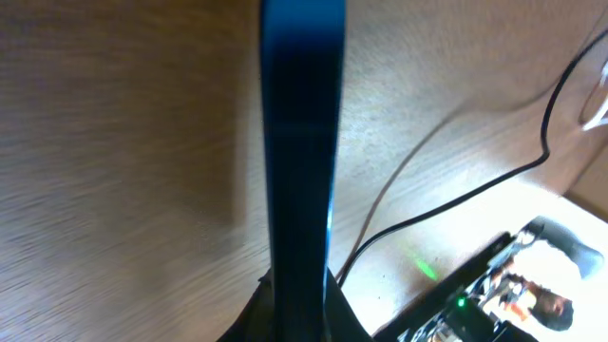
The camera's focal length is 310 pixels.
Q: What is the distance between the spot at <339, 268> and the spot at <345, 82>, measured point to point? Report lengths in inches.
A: The spot at <339, 268> and the spot at <345, 82> are 6.3 inches apart.
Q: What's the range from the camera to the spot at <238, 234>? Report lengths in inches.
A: In this image, the depth of the spot at <238, 234> is roughly 6.2 inches.
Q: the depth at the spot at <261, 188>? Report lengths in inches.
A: The depth of the spot at <261, 188> is 5.8 inches.
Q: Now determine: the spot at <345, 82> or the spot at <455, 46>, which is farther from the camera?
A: Comparing the spot at <455, 46> and the spot at <345, 82>, the more distant object is the spot at <455, 46>.
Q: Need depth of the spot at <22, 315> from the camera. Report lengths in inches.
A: The estimated depth of the spot at <22, 315> from the camera is 4.5 inches.
